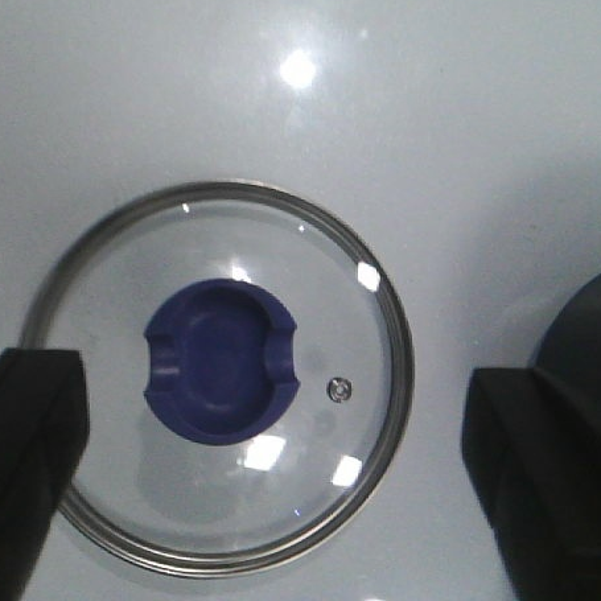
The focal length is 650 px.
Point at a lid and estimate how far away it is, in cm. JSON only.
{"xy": [234, 322], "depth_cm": 25.2}
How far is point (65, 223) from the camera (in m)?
0.31
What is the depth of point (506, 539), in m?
0.09
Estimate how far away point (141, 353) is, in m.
0.30
